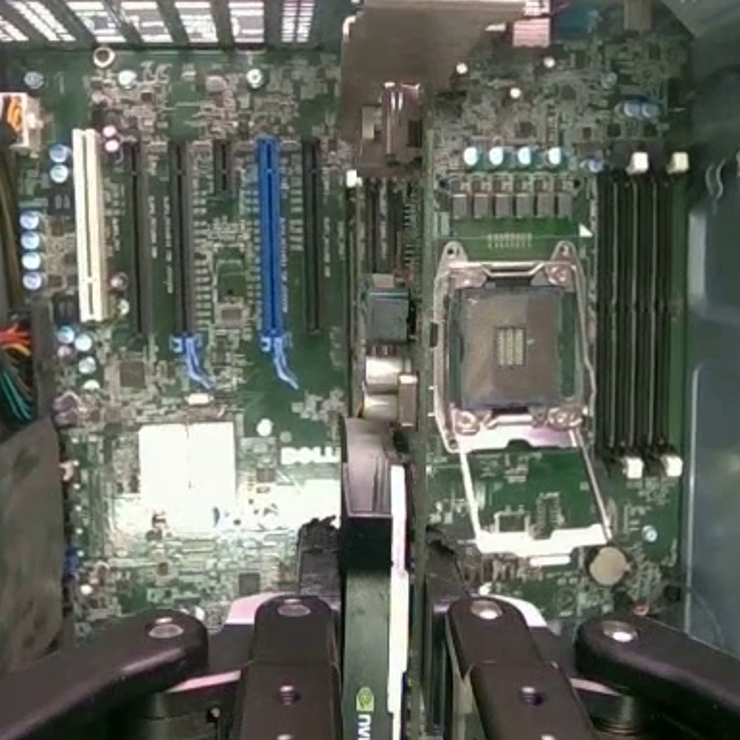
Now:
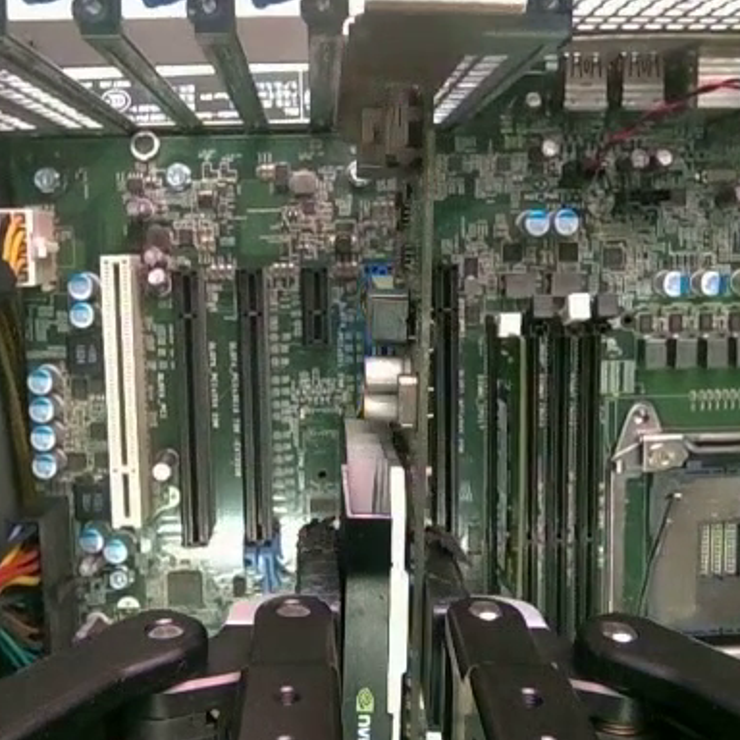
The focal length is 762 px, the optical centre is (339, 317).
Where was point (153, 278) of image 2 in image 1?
[109, 147]
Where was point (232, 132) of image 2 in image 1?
[165, 48]
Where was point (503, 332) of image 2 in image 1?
[350, 183]
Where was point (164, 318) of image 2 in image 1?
[118, 179]
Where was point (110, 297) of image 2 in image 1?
[80, 160]
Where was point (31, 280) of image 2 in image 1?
[25, 142]
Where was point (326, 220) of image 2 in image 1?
[231, 111]
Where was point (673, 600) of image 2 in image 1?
[478, 383]
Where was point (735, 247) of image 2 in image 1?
[516, 134]
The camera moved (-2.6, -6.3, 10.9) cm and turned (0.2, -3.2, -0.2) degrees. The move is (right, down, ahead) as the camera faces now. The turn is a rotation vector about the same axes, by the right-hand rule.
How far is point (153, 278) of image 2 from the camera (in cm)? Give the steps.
In image 1: (109, 147)
Lens distortion: small
With the camera's turn undone = (109, 147) rotated by (-0.2, 3.2, 0.2) degrees = (155, 152)
Parallax in y = 152 - 278 = -126 px
Pixels from centre = 152 - 317 = -165 px
Depth = (focal length * move down - pixels from centre * move ahead) / parallax = (762 * (-6.3) - (-165) * 10.9) / (-126) = (-4800.6 - (-1798.5)) / (-126) = -3002.1 / (-126) = 23.8 cm
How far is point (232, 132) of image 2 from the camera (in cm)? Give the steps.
In image 1: (165, 48)
Lens distortion: small
With the camera's turn undone = (165, 48) rotated by (-0.2, 3.2, 0.2) degrees = (210, 53)
Parallax in y = 53 - 132 = -79 px
Pixels from centre = 53 - 317 = -264 px
Depth = (focal length * move down - pixels from centre * move ahead) / parallax = (762 * (-6.3) - (-264) * 10.9) / (-79) = (-4800.6 - (-2877.6)) / (-79) = -1923 / (-79) = 24.3 cm
